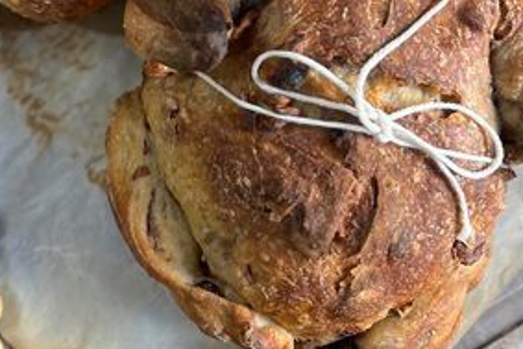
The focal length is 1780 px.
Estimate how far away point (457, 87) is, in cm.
74.9
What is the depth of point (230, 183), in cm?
74.4
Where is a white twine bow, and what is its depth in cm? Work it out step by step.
Pixel: (381, 119)
Edges: (196, 74), (499, 163)
Size in pixels = √((499 − 196)² + (163 − 74)²) = 316 px
Physical size ≈ 13.0 cm
Depth = focal length × physical size / size in pixels = 1780 × 13.0 / 316 = 73.2 cm
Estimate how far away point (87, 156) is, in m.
0.872
